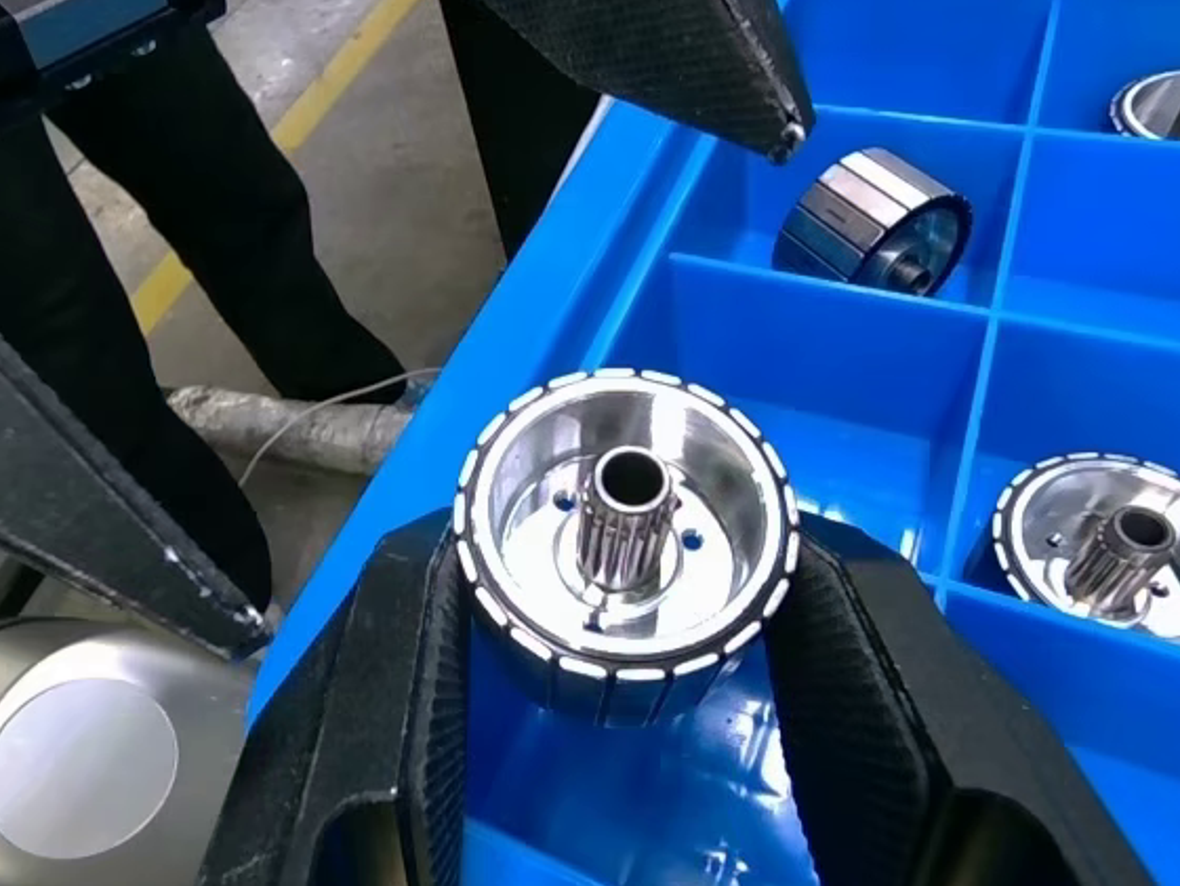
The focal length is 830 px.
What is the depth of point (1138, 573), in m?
0.119
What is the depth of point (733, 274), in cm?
15.2
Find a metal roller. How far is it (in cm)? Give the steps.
Pixel: (878, 224)
Opposite edges: (798, 203), (968, 236)
Apparent span = sqrt((968 - 798)^2 + (236 - 203)^2) = 173 px
Actual span: about 3.6 cm
Depth = focal length * actual span / apparent span = 830 * 3.6 / 173 = 17.3 cm
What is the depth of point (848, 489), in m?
0.160
